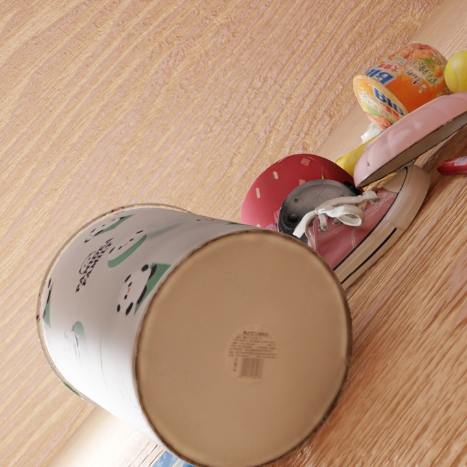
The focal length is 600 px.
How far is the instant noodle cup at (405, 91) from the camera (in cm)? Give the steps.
Opposite edges: (361, 107), (446, 59)
Physical size ≈ 15.6 cm
Size in the image = √((446 − 361)² + (107 − 59)²) = 98 px
Distance = focal length × physical size ÷ size in the image = 600 × 15.6 ÷ 98 = 95.5 cm
